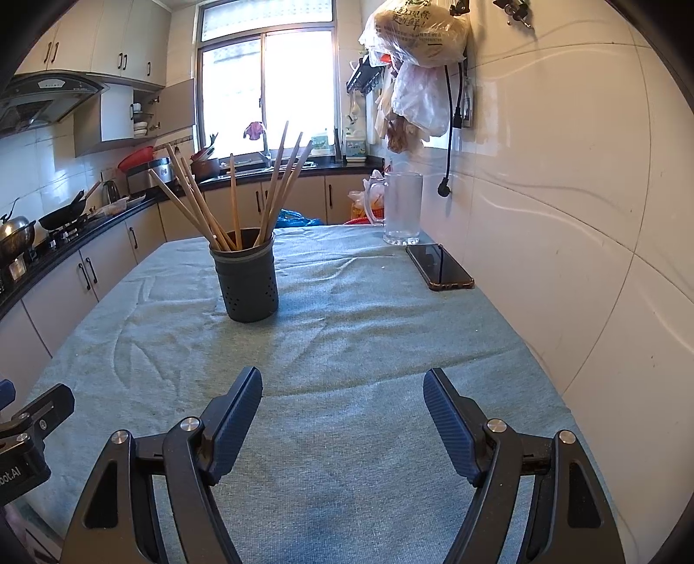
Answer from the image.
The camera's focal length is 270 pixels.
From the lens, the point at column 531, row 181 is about 14.0 inches away.
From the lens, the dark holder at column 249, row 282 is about 11.7 inches away.
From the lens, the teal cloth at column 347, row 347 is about 11.3 inches away.
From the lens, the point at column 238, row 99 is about 61.2 inches away.
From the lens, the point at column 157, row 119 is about 54.3 inches away.
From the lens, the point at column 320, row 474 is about 6.6 inches away.
